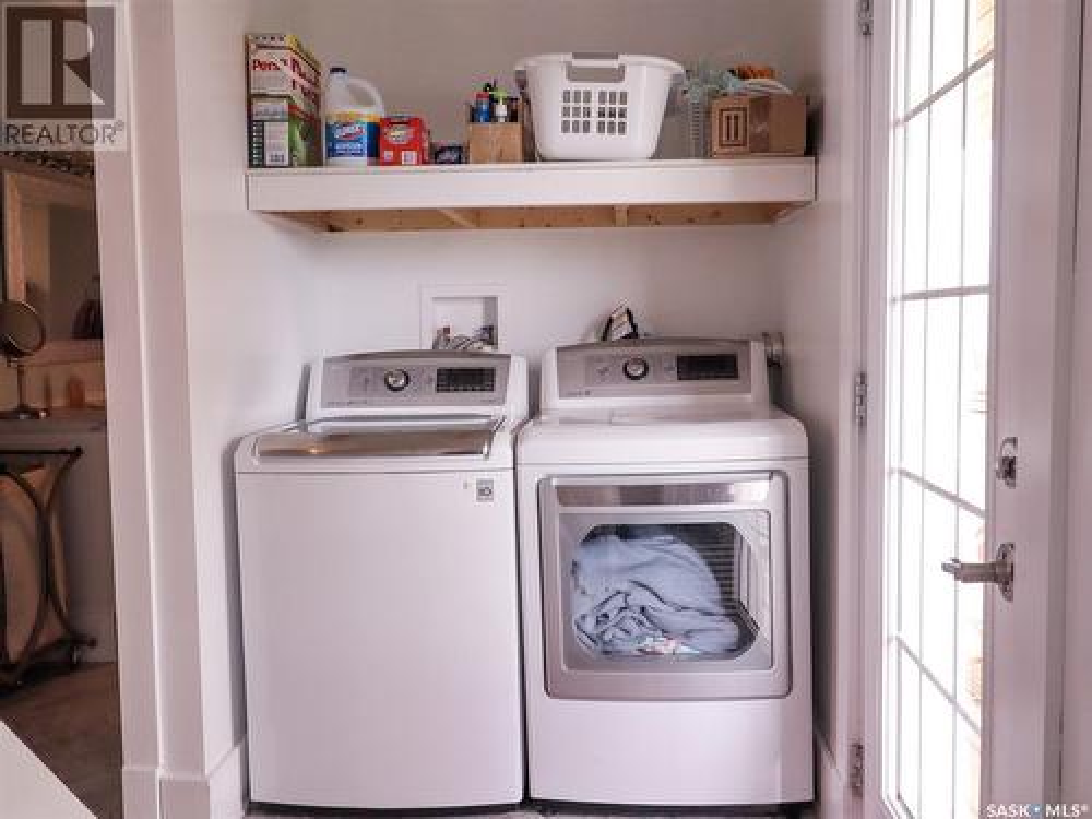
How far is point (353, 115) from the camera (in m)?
2.176
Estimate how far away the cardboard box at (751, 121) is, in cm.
204.7
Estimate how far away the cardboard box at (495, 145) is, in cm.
217.0
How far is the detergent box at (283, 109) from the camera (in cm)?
217.4
